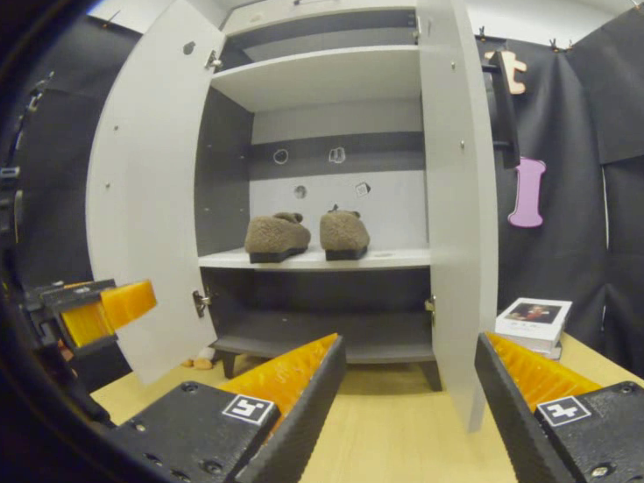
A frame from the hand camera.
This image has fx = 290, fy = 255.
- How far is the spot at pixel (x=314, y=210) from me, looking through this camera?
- 76.4 cm
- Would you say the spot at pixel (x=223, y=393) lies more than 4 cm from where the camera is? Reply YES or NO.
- YES
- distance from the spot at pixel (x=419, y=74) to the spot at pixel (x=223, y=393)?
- 66.6 cm
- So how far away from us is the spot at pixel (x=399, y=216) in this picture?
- 70.3 cm
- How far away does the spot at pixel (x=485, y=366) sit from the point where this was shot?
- 10.7 cm
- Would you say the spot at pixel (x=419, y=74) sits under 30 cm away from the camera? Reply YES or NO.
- NO
